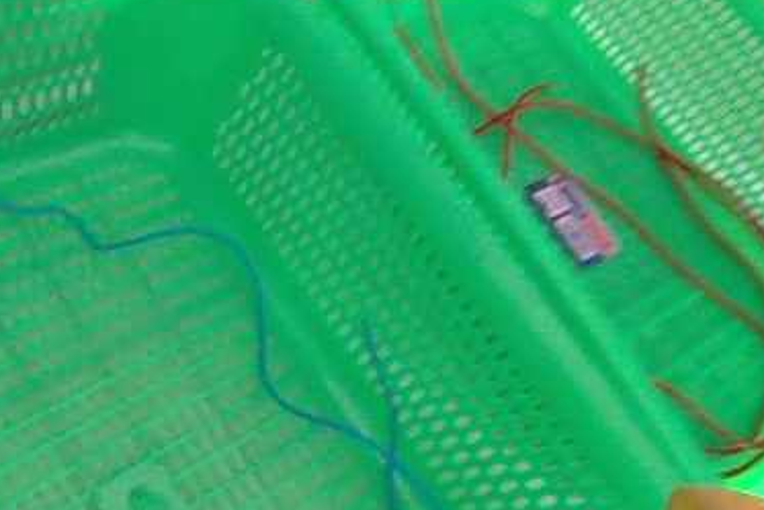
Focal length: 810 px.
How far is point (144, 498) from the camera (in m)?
0.298
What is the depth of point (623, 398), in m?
0.273
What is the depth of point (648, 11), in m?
0.484
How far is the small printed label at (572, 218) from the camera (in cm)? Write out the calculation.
Real span ≈ 5.4 cm
Edge pixels: (542, 180), (605, 258)
Span in pixels = sqrt((605 - 542)^2 + (258 - 180)^2) = 100 px
Distance = focal length * real span / span in pixels = 810 * 5.4 / 100 = 43.7 cm
